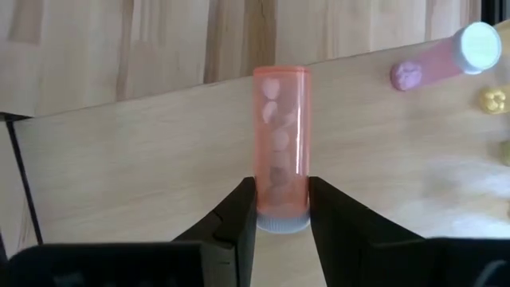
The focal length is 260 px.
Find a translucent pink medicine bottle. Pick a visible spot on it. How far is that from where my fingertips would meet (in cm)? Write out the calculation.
Where the fingertips would meet: at (285, 187), depth ≈ 10.9 cm
Translucent pink medicine bottle: at (280, 151), depth ≈ 9.3 cm
Forward = object depth - fingertip depth = 9.3 - 10.9 = -1.6 cm
Right of the fingertips ≈ -0.3 cm
Down from the fingertips ≈ -1.5 cm
Straight-line distance = √(forward² + right² + down²) = √((-1.6)² + (-0.3)² + (-1.5)²) = 2.2 cm
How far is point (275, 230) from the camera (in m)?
0.096
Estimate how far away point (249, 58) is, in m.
0.331
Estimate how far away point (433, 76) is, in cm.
17.1
